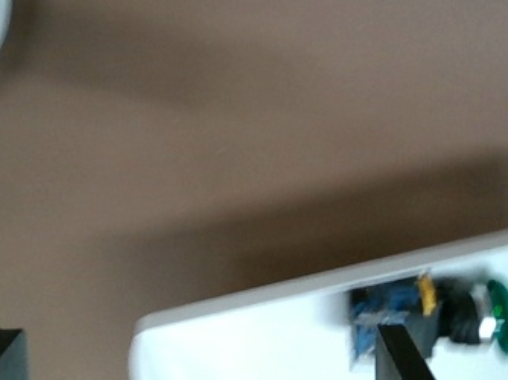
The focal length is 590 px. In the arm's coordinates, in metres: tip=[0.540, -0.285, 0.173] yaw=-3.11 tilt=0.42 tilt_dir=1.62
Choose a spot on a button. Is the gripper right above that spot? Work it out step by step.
Button: pixel (443, 303)
Where the gripper would land: (218, 70)
Gap right in the picture ≈ 0.111 m
Gap up in the picture ≈ -0.094 m
Picture right, in the arm's axes = (cos(yaw), sin(yaw)) = (cos(-3.11), sin(-3.11)) = (-1.000, -0.032)
Picture up, in the arm's axes = (-sin(yaw), cos(yaw)) = (0.032, -1.000)
Move = gap right × picture right + gap up × picture up = 0.111 × (-1.000, -0.032) + (-0.094) × (0.032, -1.000) = (-0.114, 0.090) m
Goal = tip + move = (0.540, -0.285) + (-0.114, 0.090) = (0.426, -0.195) m
Distance to move = √((-0.114)² + 0.090²) = 0.145 m
Lined up (within 0.02 m)? 0.145 ≥ 0.02, so no
